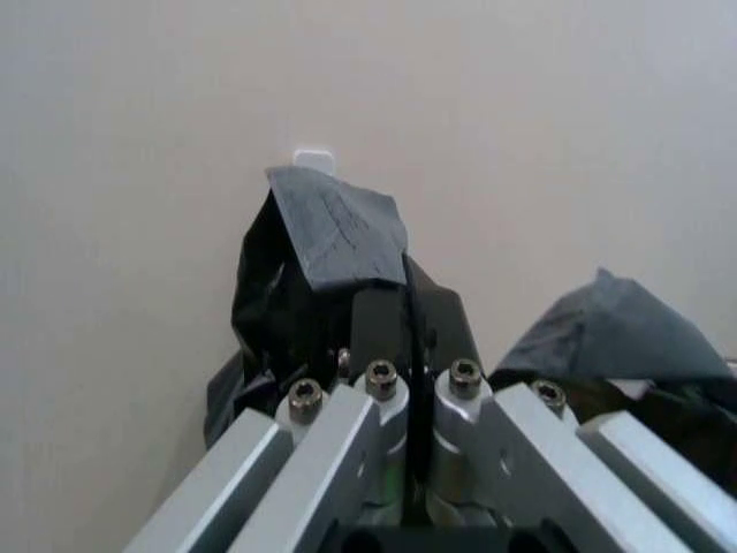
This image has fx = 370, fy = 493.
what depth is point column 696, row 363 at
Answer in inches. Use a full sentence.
From the lens, point column 696, row 363 is about 7.2 in away.
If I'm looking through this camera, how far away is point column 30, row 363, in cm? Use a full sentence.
Along the camera's viewing axis, point column 30, row 363 is 30.3 cm out.
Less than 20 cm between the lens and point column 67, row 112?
No
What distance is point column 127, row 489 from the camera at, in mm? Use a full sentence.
Seen from the camera, point column 127, row 489 lies at a depth of 332 mm.
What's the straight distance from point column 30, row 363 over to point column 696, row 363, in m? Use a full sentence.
The straight-line distance between point column 30, row 363 and point column 696, row 363 is 0.457 m.
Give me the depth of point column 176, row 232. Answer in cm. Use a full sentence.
Point column 176, row 232 is at a depth of 35.8 cm.
